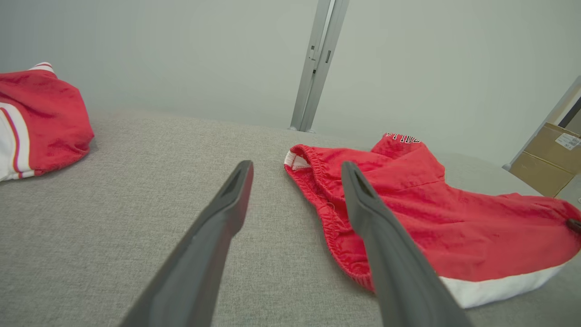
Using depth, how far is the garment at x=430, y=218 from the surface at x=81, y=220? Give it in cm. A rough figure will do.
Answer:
Close to 37 cm.
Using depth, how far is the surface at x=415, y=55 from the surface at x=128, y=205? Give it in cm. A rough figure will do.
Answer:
Close to 81 cm.
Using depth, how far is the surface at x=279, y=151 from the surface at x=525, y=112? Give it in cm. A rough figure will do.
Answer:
Close to 109 cm.
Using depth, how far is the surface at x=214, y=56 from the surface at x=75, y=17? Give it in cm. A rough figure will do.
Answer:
Close to 36 cm.
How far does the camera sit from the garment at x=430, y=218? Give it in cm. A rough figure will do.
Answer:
Maybe 27 cm.
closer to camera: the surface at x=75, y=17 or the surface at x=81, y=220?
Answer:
The surface at x=81, y=220 is the nearer one.
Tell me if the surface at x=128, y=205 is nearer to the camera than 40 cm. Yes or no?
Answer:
yes
